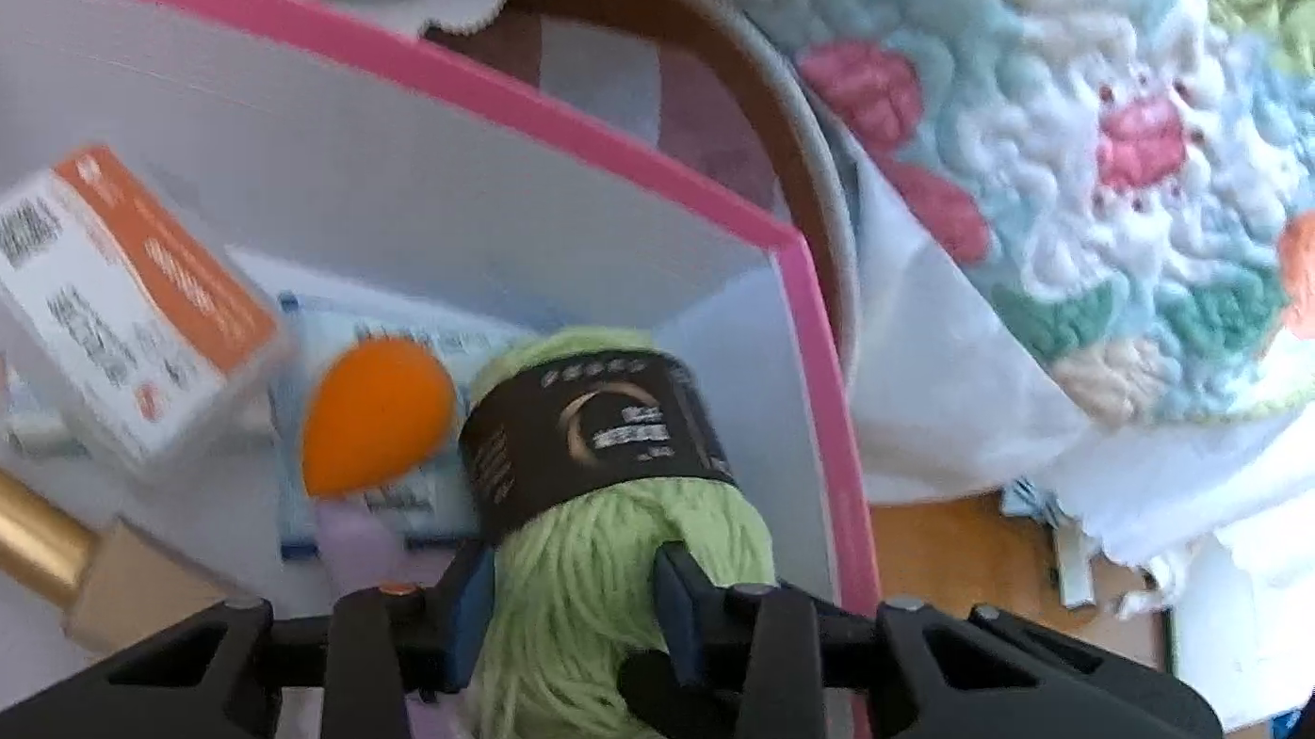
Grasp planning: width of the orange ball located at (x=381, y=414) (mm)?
about 43 millimeters

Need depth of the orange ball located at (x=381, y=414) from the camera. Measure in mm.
about 179 millimeters

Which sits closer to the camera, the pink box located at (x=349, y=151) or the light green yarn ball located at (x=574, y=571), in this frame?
the light green yarn ball

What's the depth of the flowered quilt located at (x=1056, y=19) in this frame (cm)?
about 14.1 centimeters

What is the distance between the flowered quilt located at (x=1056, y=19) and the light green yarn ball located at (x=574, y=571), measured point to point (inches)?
about 7.8 inches

